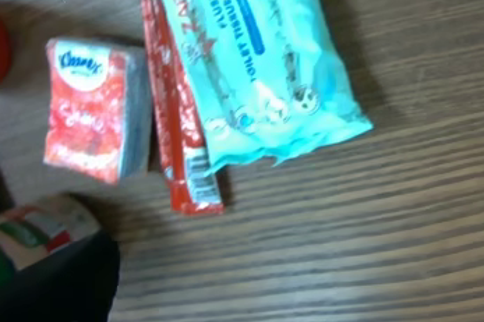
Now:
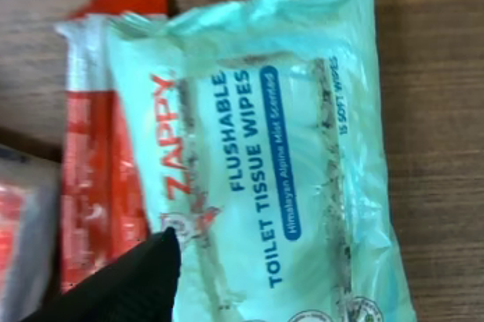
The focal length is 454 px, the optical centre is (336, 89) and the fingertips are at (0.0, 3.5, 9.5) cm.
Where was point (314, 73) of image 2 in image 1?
out of view
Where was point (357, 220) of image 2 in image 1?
[295, 36]
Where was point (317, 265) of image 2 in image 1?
[275, 67]
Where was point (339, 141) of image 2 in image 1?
out of view
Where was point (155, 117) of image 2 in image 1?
out of view
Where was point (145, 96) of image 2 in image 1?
out of view
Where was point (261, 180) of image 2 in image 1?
[235, 19]
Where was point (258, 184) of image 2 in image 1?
[234, 22]
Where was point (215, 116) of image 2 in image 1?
out of view
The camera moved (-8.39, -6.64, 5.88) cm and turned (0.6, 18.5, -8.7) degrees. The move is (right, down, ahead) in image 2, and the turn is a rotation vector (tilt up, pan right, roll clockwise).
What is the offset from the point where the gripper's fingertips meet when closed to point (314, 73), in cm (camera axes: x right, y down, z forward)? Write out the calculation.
Same point in image 1: out of view, so can't triangulate
Depth ≈ 12.2 cm
Right of the camera = (x − centre x) × depth ÷ focal length = (314 − 336) × 12.2 ÷ 454 = -0.6 cm
Down from the camera = (y − centre y) × depth ÷ focal length = (73 − 89) × 12.2 ÷ 454 = -0.4 cm
Offset = (right, down, depth) − fingertips = (-0.6, -0.4, 12.2) − (0.0, 3.5, 9.5) = (-0.6, -3.9, 2.7) cm
Between the fingers? no
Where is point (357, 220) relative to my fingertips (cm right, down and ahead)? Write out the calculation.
Same point in image 1: (295, 36)
Lens distortion: small
With the camera's turn undone = (295, 36) rotated by (-0.6, -18.5, 8.7) degrees = (147, 19)
Shift in x = 147 − 357 = -210 px
Pixels from centre = 147 − 336 = -189 px
Depth = (focal length × move right − pixels from centre × move ahead) ÷ shift = (454 × (-8.39) − (-189) × 5.88) ÷ (-210) = (-3809.06 − (-1111.32)) ÷ (-210) = -2697.74 ÷ (-210) = 12.8 cm
Right of the camera = (x − centre x) × depth ÷ focal length = (357 − 336) × 12.8 ÷ 454 = 0.6 cm
Down from the camera = (y − centre y) × depth ÷ focal length = (220 − 89) × 12.8 ÷ 454 = 3.7 cm
Offset = (right, down, depth) − fingertips = (0.6, 3.7, 12.8) − (0.0, 3.5, 9.5) = (0.6, 0.2, 3.3) cm
Between the fingers? no
